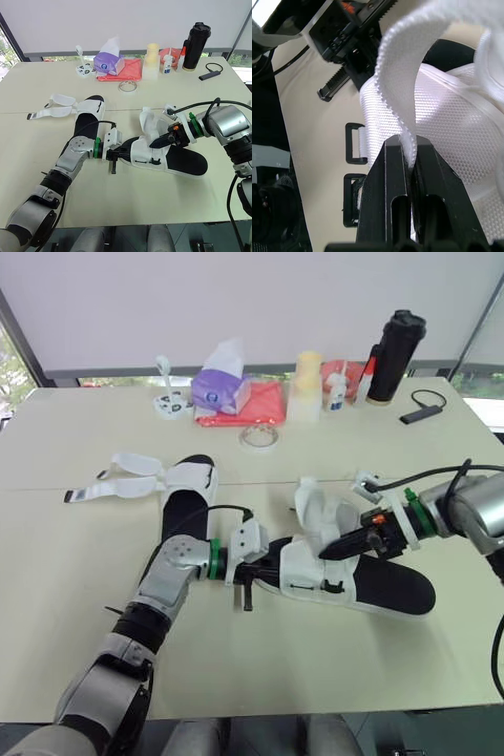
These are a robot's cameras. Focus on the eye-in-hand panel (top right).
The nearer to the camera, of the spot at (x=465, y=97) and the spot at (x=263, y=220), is the spot at (x=465, y=97).
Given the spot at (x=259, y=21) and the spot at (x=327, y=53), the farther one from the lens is the spot at (x=327, y=53).
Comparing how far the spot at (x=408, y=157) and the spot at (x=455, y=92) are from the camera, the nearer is the spot at (x=408, y=157).
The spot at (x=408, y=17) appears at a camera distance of 78 mm.
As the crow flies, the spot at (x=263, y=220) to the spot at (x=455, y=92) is 318 mm.
